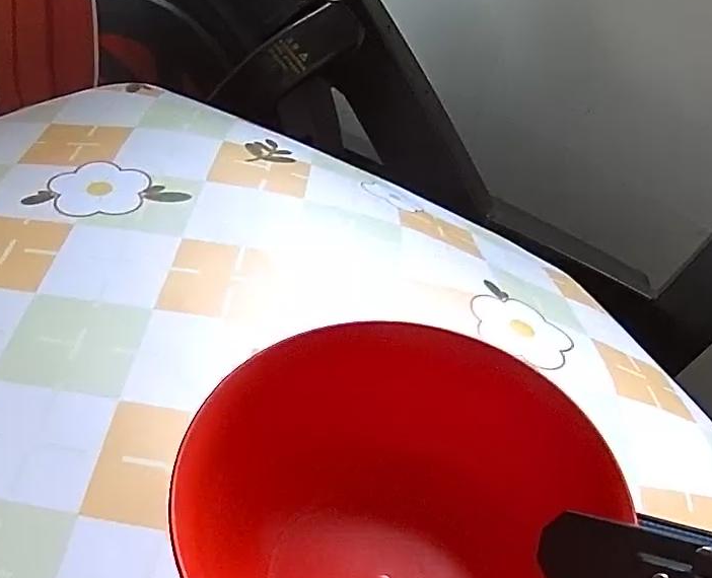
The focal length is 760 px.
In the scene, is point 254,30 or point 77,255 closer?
point 77,255

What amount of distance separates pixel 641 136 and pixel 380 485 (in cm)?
77.5

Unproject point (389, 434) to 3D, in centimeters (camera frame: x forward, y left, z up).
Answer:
(21.3, -1.0, -4.1)

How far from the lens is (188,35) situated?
0.739 metres

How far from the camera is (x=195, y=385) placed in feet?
1.011

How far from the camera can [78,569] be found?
0.761 ft

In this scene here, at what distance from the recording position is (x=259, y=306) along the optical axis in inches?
13.99

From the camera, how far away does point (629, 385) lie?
38.5 cm

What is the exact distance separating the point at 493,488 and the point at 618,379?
20.3 centimetres

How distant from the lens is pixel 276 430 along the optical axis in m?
0.196

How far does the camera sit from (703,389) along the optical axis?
3.140ft

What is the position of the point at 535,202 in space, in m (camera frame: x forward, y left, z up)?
(0.977, -0.235, 0.118)

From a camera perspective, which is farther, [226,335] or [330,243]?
[330,243]

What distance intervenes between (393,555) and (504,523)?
33mm

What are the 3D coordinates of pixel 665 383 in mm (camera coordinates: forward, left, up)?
(411, -180, -47)

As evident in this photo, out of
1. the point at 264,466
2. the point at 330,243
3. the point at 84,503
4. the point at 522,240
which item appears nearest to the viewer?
the point at 264,466

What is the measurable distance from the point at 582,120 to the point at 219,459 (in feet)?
2.701

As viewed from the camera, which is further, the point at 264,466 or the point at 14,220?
the point at 14,220

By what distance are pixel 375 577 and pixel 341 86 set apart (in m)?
0.569

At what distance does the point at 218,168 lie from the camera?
44.6 centimetres

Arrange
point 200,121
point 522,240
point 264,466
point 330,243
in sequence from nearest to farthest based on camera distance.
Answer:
1. point 264,466
2. point 330,243
3. point 200,121
4. point 522,240

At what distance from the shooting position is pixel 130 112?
0.489m

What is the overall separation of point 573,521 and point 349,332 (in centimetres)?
7.6
